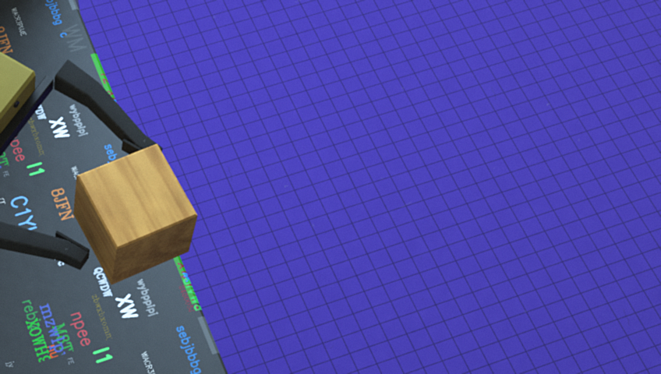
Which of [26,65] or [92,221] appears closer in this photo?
[92,221]

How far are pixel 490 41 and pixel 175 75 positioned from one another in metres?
0.448

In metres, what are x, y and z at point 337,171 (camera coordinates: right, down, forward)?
(0.010, -0.020, 2.062)

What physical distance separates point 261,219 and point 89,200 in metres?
1.045

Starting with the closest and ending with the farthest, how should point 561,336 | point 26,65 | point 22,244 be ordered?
point 22,244, point 26,65, point 561,336

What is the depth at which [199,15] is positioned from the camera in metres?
2.219

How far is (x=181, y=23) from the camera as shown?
2210 mm

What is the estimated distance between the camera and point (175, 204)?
979 mm

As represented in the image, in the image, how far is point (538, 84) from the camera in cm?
215.6

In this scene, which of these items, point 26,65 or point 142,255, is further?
point 26,65

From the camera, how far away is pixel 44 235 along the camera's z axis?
0.976m

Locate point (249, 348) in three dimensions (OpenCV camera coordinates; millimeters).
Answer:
(-99, 199, 1902)

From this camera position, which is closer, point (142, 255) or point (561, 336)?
point (142, 255)

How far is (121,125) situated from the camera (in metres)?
1.022

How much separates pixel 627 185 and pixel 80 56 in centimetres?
95.6

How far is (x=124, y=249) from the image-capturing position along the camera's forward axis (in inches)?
37.98

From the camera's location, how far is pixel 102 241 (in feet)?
3.224

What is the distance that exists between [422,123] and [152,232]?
46.26 inches

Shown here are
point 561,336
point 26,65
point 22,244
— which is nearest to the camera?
point 22,244

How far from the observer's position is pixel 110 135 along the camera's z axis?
128.0cm

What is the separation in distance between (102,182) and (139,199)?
0.084ft

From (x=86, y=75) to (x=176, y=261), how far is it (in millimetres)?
224

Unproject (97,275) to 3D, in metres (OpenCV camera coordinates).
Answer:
(-0.181, 0.069, 1.200)
